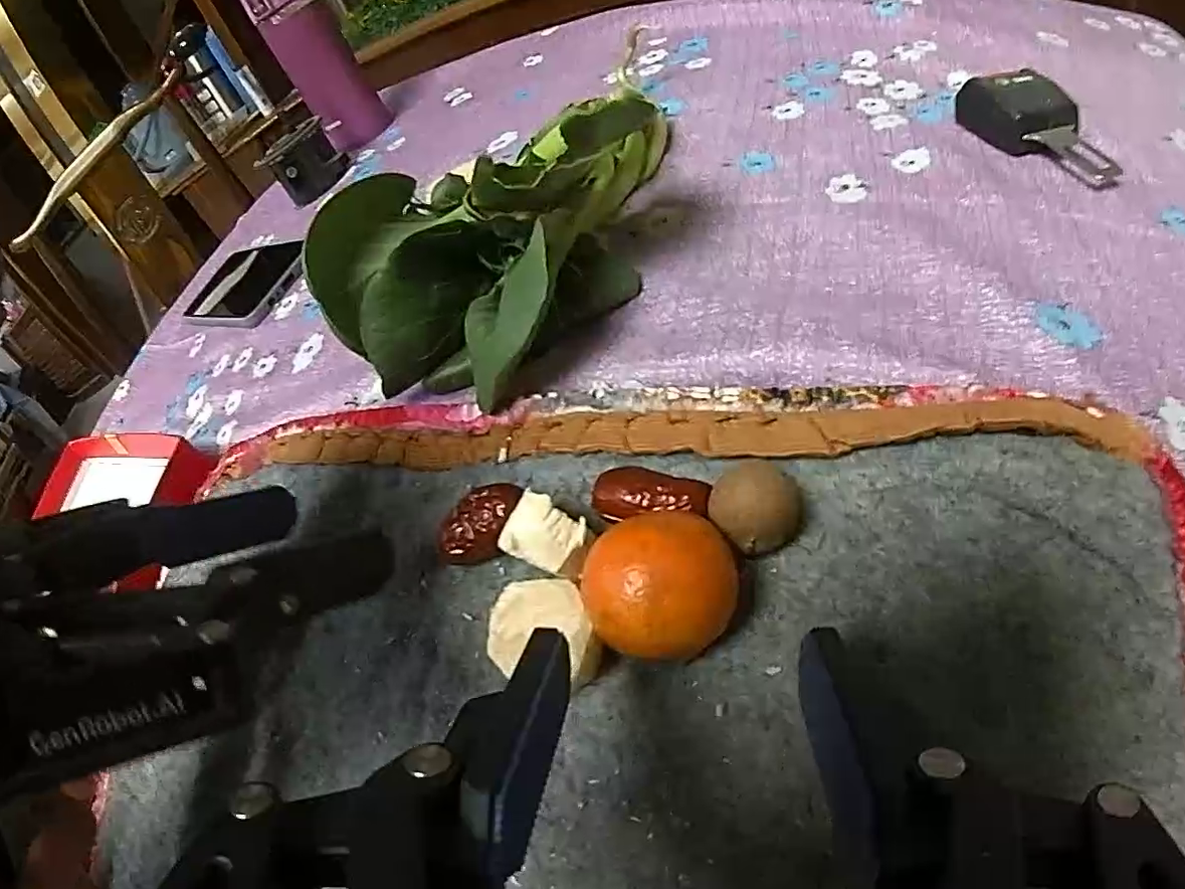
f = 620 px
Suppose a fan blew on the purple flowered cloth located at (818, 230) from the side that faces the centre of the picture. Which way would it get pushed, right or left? right
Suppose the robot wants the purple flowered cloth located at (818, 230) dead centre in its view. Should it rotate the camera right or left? right
